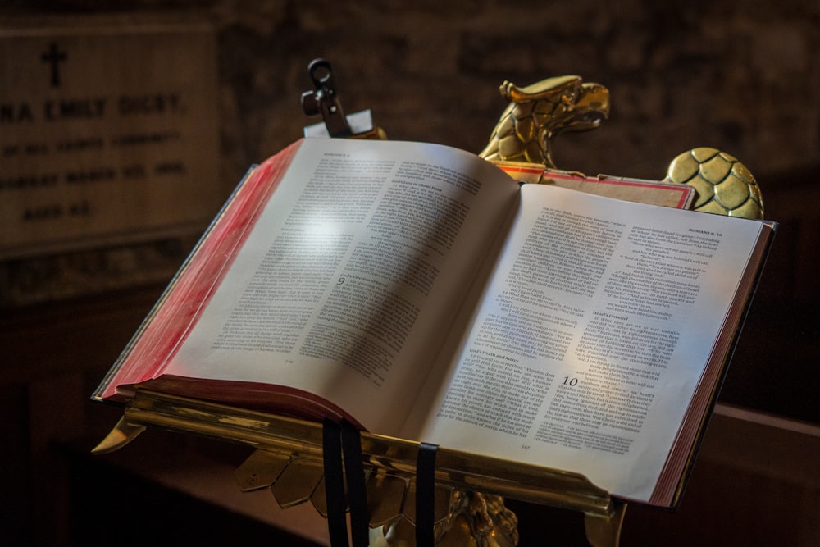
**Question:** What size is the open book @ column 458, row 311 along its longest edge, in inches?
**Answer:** around 19.2 inches

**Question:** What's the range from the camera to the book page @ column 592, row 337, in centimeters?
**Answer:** 116.3 centimeters from the camera.

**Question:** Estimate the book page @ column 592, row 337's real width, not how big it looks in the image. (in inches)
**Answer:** 8.4 inches wide.

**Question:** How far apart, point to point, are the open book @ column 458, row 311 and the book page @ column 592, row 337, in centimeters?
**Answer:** Somewhere around 12.7 centimeters.

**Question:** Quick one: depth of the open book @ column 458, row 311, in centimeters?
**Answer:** The depth is 122.2 centimeters.

